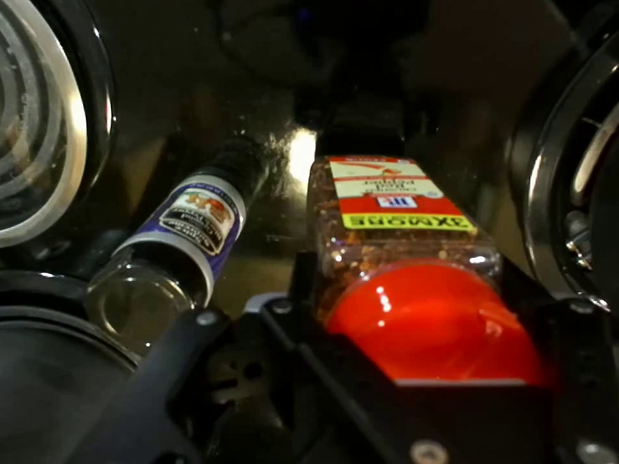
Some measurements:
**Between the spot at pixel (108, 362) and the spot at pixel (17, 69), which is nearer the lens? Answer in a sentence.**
Pretty sure it's the spot at pixel (17, 69).

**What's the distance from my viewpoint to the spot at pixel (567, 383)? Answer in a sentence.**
The depth is 8.6 centimetres.

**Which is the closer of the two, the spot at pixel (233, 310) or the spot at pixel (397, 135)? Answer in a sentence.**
Pretty sure it's the spot at pixel (397, 135).

